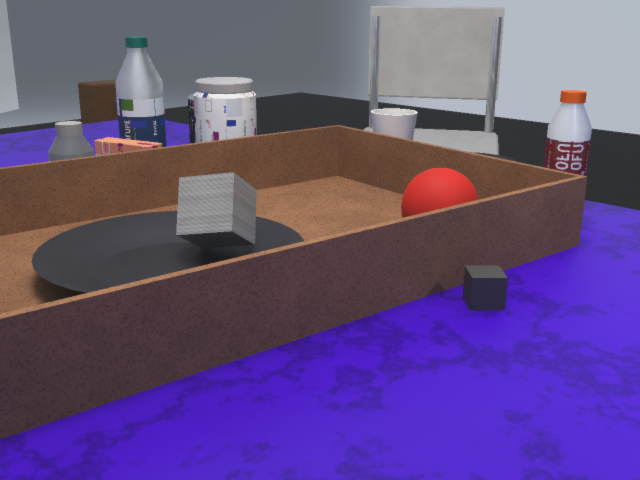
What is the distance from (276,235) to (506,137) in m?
4.41

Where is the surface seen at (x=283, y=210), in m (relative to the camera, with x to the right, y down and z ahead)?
(-0.044, -0.036, 0.900)

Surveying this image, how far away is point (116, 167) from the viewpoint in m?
0.86

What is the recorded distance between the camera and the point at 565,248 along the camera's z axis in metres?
0.77

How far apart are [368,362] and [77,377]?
0.20 metres

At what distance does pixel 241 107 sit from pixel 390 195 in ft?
0.76

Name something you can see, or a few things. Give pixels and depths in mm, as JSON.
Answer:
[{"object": "cube", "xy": [216, 210], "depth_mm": 692}]

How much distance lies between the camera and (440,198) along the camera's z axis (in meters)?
0.73

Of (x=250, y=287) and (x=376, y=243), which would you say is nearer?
(x=250, y=287)

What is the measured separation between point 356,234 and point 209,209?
0.18 meters

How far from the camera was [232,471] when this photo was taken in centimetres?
41.0

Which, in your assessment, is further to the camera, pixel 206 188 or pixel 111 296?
pixel 206 188

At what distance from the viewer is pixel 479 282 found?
0.61 meters

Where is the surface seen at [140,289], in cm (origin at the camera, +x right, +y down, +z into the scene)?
(-11.4, 3.1, 47.2)

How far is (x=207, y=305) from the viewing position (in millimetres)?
508

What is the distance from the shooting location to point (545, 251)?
2.467 ft

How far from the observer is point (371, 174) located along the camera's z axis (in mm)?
1017

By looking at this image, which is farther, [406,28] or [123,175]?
[406,28]
